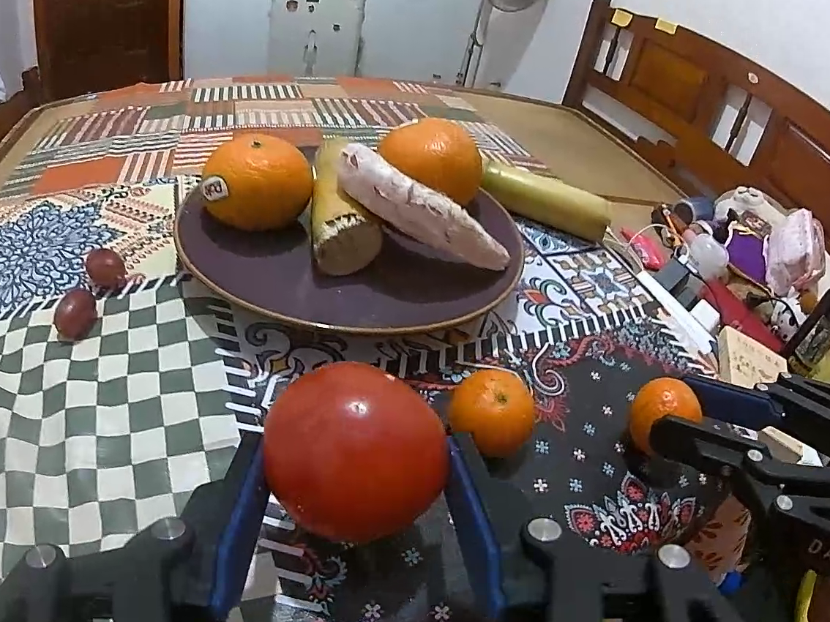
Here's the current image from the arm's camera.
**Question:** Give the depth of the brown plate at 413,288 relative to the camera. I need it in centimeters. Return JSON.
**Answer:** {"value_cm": 22.7}

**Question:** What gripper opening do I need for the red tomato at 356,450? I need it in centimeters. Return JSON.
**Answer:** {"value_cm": 4.3}

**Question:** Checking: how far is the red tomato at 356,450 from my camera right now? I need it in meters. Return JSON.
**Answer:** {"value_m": 0.098}

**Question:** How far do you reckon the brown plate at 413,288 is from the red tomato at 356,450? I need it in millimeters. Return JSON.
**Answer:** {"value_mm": 140}

